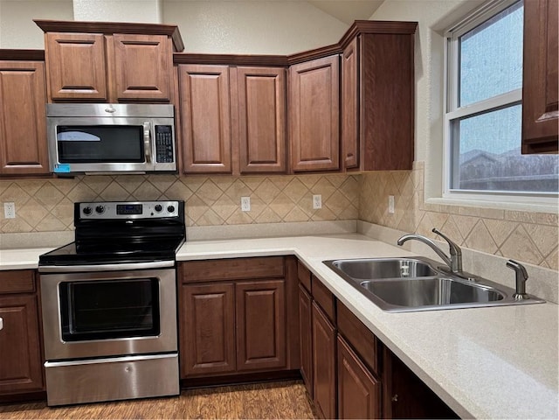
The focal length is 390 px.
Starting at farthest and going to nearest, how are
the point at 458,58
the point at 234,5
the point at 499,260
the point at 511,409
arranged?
the point at 234,5
the point at 458,58
the point at 499,260
the point at 511,409

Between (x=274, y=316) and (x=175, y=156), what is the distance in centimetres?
120

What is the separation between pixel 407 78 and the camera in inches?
87.4

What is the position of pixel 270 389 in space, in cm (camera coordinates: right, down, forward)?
(-6, 113, 245)

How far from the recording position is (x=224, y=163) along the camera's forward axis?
2.67 meters

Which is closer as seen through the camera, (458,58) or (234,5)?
(458,58)

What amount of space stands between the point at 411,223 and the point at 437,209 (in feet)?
0.93

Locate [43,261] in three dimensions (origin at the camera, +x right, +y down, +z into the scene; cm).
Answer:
(-134, 29, 221)

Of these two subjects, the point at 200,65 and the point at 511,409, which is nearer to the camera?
the point at 511,409

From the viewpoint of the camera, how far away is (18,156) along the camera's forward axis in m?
2.50

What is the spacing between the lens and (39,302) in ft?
7.36

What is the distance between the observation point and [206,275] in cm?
238

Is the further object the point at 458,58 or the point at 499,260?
the point at 458,58

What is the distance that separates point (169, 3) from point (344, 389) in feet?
9.13

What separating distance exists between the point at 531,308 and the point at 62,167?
8.22 feet

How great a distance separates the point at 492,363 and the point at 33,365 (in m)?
2.44

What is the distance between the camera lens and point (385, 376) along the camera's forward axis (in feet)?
3.82

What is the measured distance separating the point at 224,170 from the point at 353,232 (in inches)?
45.1

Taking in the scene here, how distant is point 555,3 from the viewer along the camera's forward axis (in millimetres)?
875

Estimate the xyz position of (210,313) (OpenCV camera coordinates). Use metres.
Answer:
(-0.43, 0.64, 2.40)

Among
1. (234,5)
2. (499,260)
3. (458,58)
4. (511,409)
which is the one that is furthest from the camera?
(234,5)

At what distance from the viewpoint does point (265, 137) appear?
2709 mm

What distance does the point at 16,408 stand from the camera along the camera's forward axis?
2299 mm
